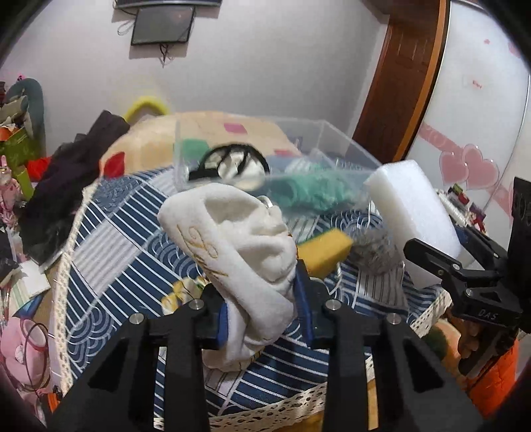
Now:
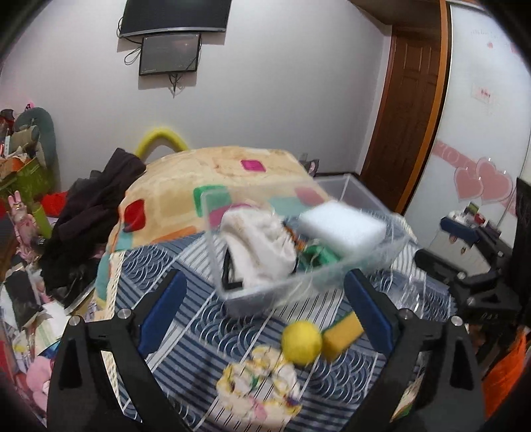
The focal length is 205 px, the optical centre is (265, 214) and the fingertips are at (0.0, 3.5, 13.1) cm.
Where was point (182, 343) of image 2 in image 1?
[137, 261]
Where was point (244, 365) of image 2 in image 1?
[197, 283]
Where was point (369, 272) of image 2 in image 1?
[345, 209]
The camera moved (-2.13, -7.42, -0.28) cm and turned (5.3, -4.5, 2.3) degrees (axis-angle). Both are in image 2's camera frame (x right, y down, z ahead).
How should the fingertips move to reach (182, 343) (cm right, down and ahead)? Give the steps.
Match in image 1: (137, 261)
Lens distortion: too large to triangulate
Estimated depth ≈ 18.0 cm
Right of the camera ≈ -9.2 cm
Down from the camera ≈ 14.3 cm
From the fingertips = (right, down, depth) − fingertips = (-9.2, 14.3, 18.0) − (0.0, 3.5, 13.1) = (-9.2, 10.8, 4.9) cm
Would closing now pinch that exact spot? no
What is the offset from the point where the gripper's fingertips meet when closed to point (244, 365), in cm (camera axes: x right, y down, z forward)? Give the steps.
Match in image 1: (197, 283)
Lens distortion: too large to triangulate
Estimated depth ≈ 15.7 cm
Right of the camera ≈ -2.1 cm
Down from the camera ≈ 14.6 cm
From the fingertips = (right, down, depth) − fingertips = (-2.1, 14.6, 15.7) − (0.0, 3.5, 13.1) = (-2.1, 11.1, 2.6) cm
Would closing now pinch that exact spot? no
